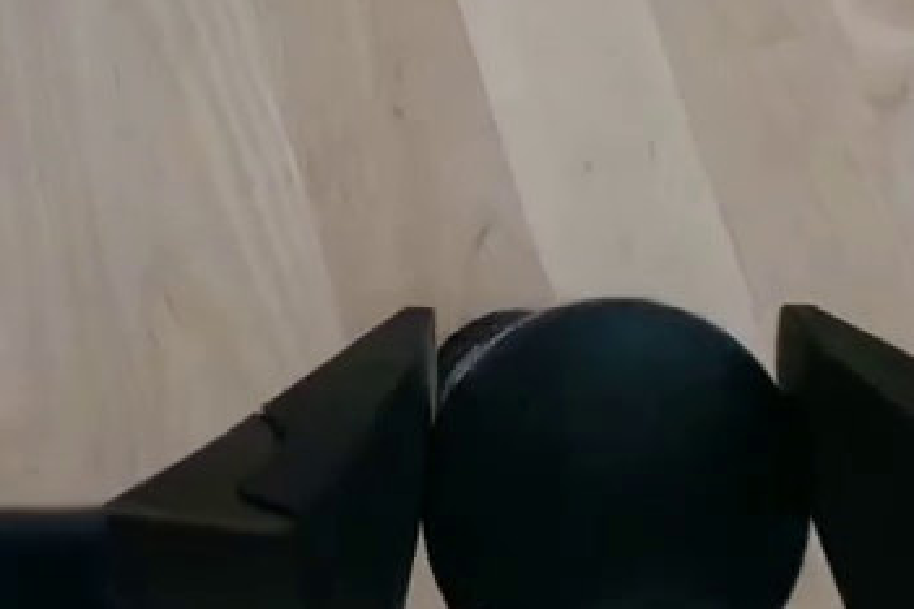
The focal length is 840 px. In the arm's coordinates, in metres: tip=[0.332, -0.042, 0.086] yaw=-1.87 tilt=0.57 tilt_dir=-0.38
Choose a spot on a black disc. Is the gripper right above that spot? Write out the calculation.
Black disc: at (613, 477)
Spot straight below the gripper: (604, 339)
Error right in the image ~ -0.001 m
Error up in the image ~ -0.016 m
Image right, in the arm's axes = (cos(yaw), sin(yaw)) = (cos(-1.87), sin(-1.87)) = (-0.295, -0.956)
Image up, in the arm's axes = (-sin(yaw), cos(yaw)) = (0.956, -0.295)
Move = error right * image right + error up * image up = -0.001 * (-0.295, -0.956) + (-0.016) * (0.956, -0.295) = (-0.015, 0.006) m
Target = tip + move = (0.332, -0.042) + (-0.015, 0.006) = (0.317, -0.036) m
Length of the move = sqrt((-0.015)**2 + 0.006**2) = 0.016 m
Lined up (within 0.02 m)? 0.016 < 0.02, so yes
